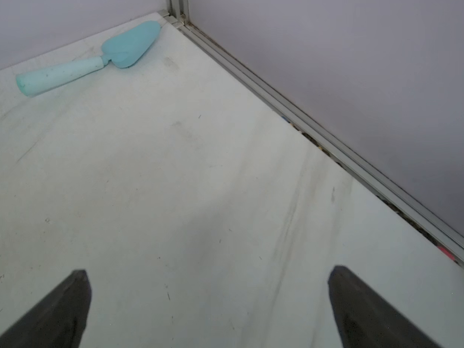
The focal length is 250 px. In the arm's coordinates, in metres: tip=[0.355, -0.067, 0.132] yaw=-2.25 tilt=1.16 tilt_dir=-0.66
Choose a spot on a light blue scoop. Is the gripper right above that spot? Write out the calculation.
Light blue scoop: pixel (125, 47)
Going straight down, the gripper lands at: (212, 323)
Error right in the image ≈ -0.124 m
Error up in the image ≈ 0.303 m
Image right, in the arm's axes = (cos(yaw), sin(yaw)) = (cos(-2.25), sin(-2.25)) = (-0.628, -0.778)
Image up, in the arm's axes = (-sin(yaw), cos(yaw)) = (0.778, -0.628)
Move = error right × image right + error up × image up = -0.124 × (-0.628, -0.778) + 0.303 × (0.778, -0.628) = (0.314, -0.094) m
New position = tip + move = (0.355, -0.067) + (0.314, -0.094) = (0.669, -0.161) m
Distance to move = √(0.314² + (-0.094)²) = 0.328 m
Lined up (within 0.02 m)? 0.328 ≥ 0.02, so no
